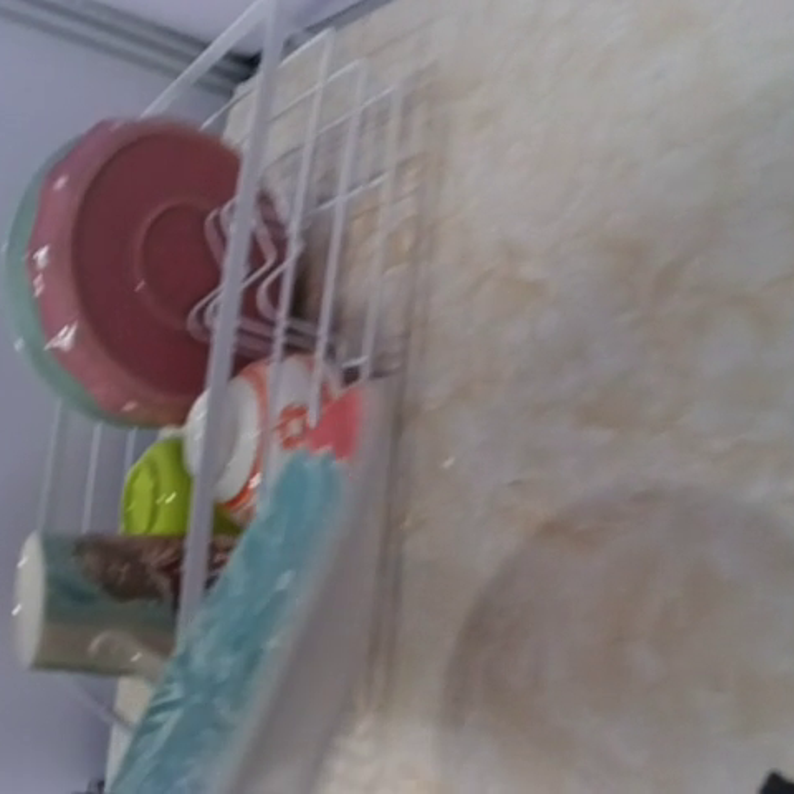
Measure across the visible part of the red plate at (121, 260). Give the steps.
Real size ≈ 17.0 cm
Opposite edges: (101, 407), (147, 122)
Size in pixels = √((147 - 101)² + (407 - 122)²) = 289 px
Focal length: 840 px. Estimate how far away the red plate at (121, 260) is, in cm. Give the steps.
Distance = focal length × real size / size in pixels = 840 × 17.0 / 289 = 49.4 cm
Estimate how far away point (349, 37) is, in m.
0.599
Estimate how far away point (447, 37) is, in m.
0.494
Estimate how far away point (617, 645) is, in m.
0.317
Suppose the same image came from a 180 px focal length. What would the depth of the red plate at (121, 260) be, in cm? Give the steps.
Distance = focal length × real size / size in pixels = 180 × 17.0 / 289 = 10.6 cm
